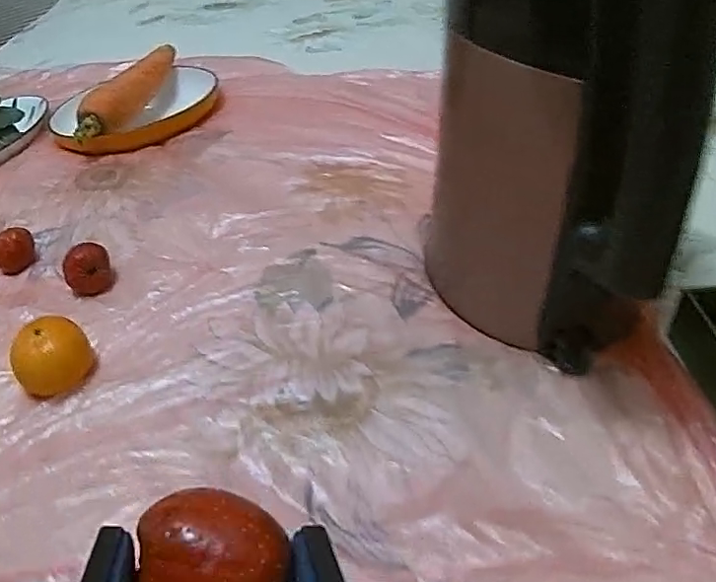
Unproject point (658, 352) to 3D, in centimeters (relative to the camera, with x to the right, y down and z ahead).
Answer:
(17.1, 2.7, 31.1)

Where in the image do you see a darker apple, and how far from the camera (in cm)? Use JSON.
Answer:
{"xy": [214, 576], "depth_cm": 9.6}

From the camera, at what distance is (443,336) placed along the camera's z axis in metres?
0.323

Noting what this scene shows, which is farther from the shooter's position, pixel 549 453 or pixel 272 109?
pixel 272 109

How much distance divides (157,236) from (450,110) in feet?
0.686

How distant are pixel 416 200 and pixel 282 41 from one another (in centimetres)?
37.5

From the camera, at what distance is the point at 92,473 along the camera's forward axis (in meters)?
0.242

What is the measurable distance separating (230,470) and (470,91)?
20.5 centimetres

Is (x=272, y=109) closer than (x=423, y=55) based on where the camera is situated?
Yes

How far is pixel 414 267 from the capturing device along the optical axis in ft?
1.213

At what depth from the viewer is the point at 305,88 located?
55.5cm

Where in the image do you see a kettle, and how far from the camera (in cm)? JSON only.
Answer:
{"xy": [572, 116], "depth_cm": 24.6}

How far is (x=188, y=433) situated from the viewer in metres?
0.262

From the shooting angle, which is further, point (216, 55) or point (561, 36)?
point (216, 55)

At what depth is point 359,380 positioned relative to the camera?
291 millimetres

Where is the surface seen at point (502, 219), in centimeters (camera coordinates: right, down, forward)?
(7.3, -3.6, 29.6)

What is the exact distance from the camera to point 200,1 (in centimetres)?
90.6

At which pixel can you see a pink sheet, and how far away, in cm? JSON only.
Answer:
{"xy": [425, 413], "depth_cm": 27.5}

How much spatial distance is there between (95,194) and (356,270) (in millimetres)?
225

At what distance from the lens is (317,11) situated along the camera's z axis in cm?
79.1
